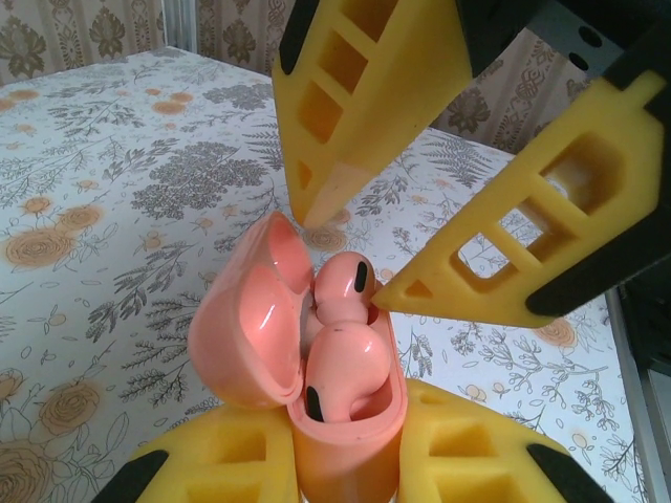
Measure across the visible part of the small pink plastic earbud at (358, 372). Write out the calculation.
True size ≈ 1.4 cm
Endpoints: (305, 372), (388, 372)
Apparent size = 388 - 305 = 83 px
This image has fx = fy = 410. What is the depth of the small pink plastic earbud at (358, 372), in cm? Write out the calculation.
Depth = focal length * true size / apparent size = 410 * 1.4 / 83 = 6.9 cm
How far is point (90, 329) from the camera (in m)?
0.255
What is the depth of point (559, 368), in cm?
29.8
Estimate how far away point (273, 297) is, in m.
0.078
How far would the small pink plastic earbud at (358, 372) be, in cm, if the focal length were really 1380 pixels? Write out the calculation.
Depth = focal length * true size / apparent size = 1380 * 1.4 / 83 = 23.3 cm
